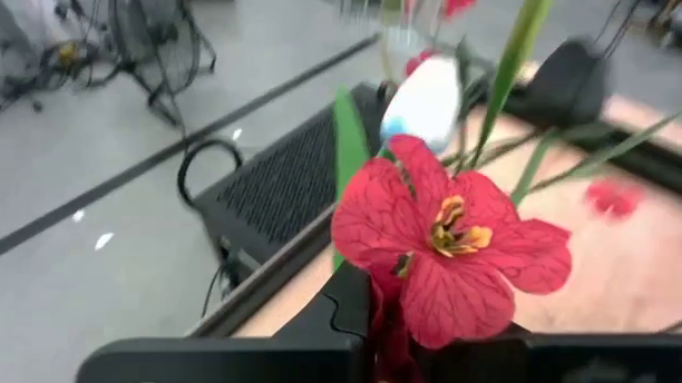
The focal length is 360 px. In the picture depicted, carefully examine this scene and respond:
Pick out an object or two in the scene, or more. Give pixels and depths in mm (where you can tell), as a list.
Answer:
- white bud [427, 100]
- single red flower [447, 251]: 72 mm

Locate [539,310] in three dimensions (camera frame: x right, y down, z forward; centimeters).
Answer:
(18.4, 11.0, 33.3)

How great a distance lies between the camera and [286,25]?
2.404 meters

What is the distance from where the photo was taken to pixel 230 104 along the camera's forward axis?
1834 mm

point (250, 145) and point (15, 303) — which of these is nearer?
point (15, 303)

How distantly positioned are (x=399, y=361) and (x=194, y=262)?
1300mm

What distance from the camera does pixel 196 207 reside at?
2.412 feet

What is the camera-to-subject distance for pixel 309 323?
62 mm

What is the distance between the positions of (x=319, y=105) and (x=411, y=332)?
1.868 meters

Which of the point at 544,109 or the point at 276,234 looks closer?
the point at 544,109

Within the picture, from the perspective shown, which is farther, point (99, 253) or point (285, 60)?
point (285, 60)

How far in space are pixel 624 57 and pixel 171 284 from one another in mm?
2914

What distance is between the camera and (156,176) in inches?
58.88

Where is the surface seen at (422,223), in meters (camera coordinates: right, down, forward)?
(0.017, 0.007, 0.075)

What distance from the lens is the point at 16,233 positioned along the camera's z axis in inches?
50.88

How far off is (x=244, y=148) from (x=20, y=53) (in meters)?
1.449

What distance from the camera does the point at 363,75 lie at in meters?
2.076

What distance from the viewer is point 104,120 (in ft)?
5.598
